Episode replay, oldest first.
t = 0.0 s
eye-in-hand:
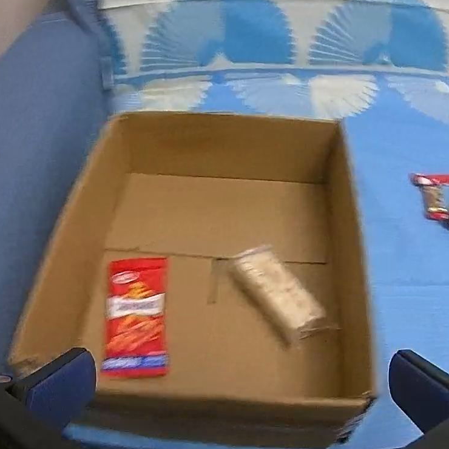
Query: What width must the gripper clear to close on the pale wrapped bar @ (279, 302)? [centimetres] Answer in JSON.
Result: {"result_cm": 5.0}
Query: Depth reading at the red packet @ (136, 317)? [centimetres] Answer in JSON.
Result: {"result_cm": 44.3}
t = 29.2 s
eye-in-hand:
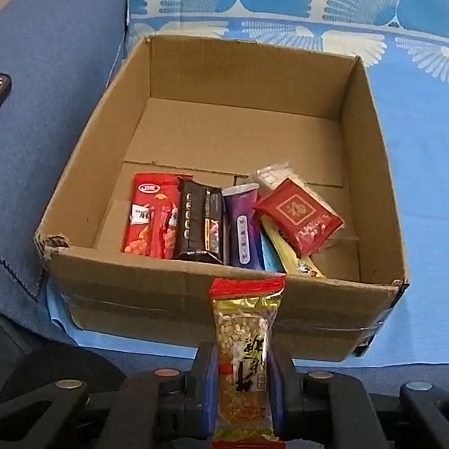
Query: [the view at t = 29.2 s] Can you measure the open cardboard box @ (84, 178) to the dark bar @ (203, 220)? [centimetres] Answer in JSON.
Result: {"result_cm": 12.2}
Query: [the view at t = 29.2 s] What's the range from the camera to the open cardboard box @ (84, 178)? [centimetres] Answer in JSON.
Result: {"result_cm": 40.2}
